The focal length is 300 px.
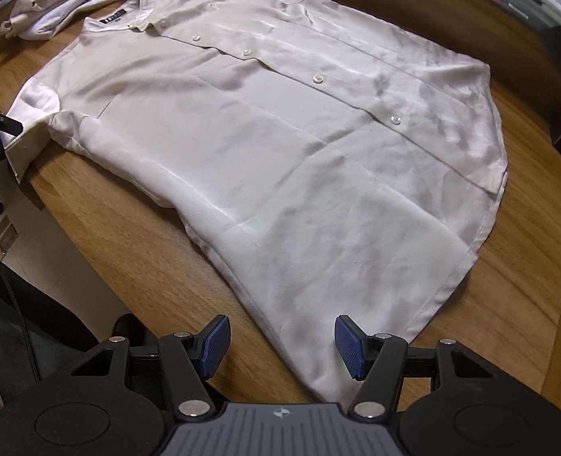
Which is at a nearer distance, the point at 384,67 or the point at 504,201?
the point at 504,201

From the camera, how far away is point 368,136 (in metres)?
0.252

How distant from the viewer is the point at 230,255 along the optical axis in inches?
7.25

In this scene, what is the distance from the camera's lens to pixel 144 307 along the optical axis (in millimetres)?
175

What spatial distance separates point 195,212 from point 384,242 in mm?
133

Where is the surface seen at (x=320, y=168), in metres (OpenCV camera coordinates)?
(0.031, -0.046, 0.229)

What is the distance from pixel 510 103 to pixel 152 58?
513 millimetres

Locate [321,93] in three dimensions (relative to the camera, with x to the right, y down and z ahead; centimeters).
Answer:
(3.9, -13.5, 27.7)

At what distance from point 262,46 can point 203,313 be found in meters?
0.305

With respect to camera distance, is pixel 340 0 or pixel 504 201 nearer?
pixel 504 201

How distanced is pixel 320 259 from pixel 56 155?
28.0cm

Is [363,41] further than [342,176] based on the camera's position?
Yes

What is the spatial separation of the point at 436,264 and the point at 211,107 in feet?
0.767

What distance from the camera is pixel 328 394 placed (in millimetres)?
154

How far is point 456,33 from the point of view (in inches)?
14.35

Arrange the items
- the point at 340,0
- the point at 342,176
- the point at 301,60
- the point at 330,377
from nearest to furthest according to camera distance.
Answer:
the point at 330,377 → the point at 342,176 → the point at 301,60 → the point at 340,0

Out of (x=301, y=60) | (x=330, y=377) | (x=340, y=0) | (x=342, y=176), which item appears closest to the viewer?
(x=330, y=377)

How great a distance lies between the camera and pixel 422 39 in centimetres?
36.9

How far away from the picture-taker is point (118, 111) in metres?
0.260

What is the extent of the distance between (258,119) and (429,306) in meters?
0.205

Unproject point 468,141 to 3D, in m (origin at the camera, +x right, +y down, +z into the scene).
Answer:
(0.200, -0.097, 0.265)

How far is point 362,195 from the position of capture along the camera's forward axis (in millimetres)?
220

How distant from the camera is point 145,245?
196 millimetres
